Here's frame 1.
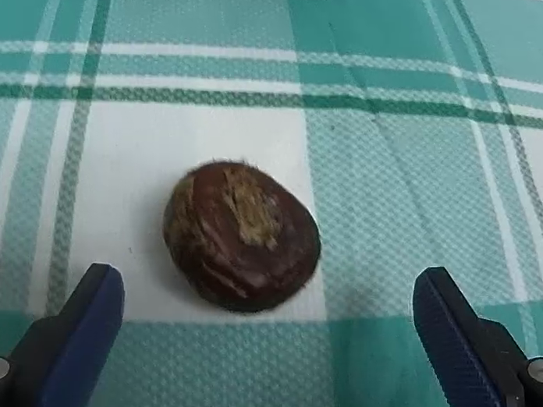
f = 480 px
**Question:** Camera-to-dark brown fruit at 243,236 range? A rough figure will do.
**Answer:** 5 in.

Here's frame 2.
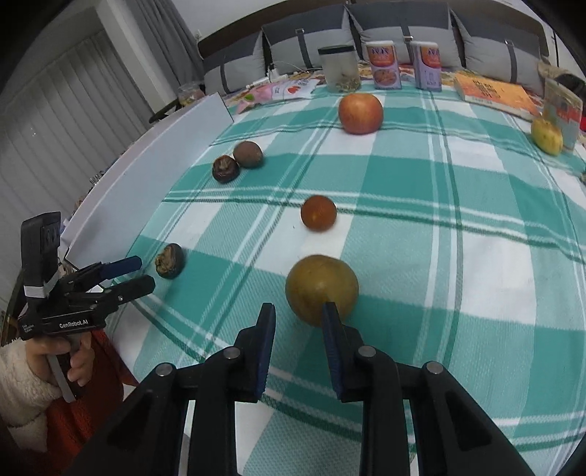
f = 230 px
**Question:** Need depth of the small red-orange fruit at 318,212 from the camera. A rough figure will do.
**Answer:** 7 in.

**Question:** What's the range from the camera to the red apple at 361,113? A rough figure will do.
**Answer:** 10 in.

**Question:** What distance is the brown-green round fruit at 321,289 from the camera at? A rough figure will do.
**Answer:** 5 in.

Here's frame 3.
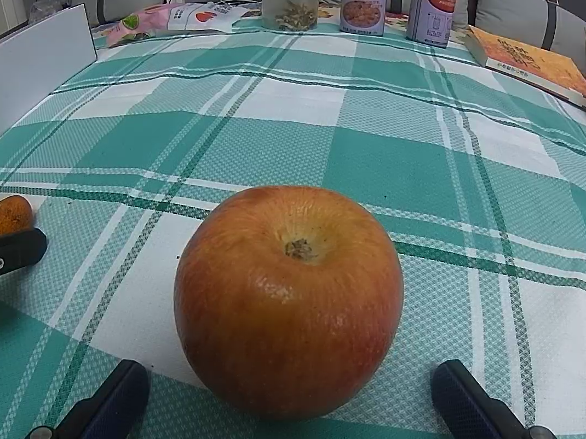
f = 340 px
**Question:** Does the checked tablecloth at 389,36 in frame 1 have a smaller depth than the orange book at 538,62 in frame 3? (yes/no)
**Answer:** Yes.

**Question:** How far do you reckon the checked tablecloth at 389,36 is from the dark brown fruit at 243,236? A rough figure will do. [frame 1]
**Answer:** 5 in.

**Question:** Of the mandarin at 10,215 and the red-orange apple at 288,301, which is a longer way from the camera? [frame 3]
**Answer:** The mandarin.

